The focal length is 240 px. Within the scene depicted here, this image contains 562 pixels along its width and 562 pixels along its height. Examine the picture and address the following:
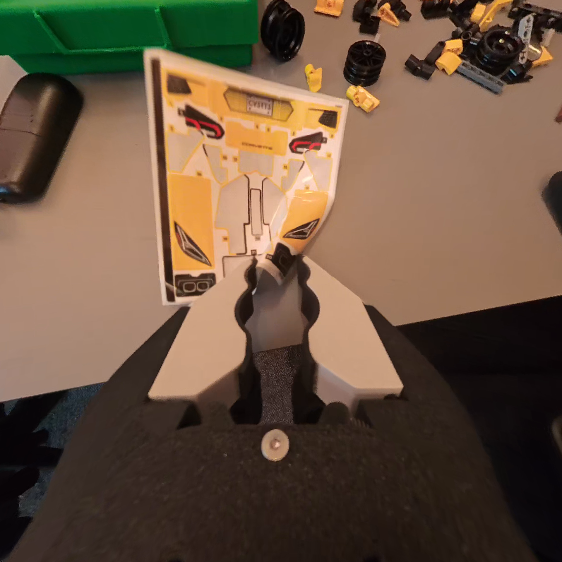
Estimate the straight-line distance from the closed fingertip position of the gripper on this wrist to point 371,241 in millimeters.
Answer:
63

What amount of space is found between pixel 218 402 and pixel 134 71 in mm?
275

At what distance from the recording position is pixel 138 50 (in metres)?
0.18

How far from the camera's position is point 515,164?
0.576 ft

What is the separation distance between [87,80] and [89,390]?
92.7cm

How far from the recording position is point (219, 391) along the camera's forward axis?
65 millimetres

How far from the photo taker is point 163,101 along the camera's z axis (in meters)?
0.12

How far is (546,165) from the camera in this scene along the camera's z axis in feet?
0.57

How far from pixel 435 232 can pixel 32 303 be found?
0.27 m

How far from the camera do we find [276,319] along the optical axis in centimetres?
14.7

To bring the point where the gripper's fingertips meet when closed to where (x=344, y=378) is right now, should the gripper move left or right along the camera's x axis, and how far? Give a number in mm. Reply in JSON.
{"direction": "right", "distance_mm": 18}

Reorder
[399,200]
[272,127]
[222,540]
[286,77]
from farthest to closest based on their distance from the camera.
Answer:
[286,77] → [399,200] → [272,127] → [222,540]

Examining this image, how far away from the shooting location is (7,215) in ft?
0.54

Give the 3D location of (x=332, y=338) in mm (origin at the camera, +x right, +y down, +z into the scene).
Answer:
(17, 19, 80)

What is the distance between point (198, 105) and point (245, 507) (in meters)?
0.16

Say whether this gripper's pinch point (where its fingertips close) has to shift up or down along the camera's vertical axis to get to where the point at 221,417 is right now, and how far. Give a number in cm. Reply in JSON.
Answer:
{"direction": "down", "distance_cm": 4.8}

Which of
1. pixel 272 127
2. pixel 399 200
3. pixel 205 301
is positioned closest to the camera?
pixel 205 301

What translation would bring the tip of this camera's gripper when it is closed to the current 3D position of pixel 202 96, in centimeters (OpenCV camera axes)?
(-4.1, -8.2, -2.9)

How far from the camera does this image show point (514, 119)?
0.613ft

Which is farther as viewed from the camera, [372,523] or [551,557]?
[551,557]

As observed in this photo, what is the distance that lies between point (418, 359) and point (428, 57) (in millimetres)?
256

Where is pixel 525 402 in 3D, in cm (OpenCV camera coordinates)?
(20.3, 10.0, 19.6)

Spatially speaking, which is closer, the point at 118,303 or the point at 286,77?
the point at 118,303

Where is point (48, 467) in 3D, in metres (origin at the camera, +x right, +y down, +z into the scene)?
(-0.606, 0.487, 0.615)

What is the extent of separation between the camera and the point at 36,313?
14.8 cm

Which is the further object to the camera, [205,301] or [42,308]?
[42,308]

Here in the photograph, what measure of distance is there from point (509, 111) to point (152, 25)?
273 mm
